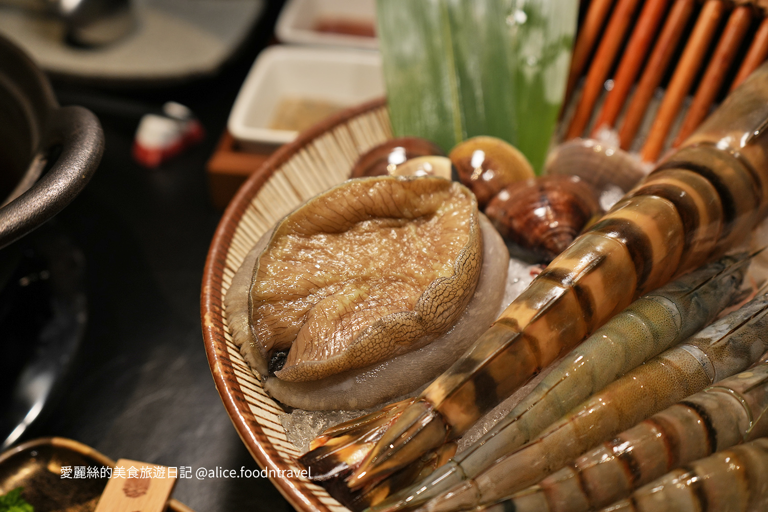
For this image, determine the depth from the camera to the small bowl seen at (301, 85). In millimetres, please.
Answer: 399 millimetres
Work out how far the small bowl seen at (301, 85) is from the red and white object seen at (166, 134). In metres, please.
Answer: 0.08 metres
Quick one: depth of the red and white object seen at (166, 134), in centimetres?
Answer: 37 centimetres
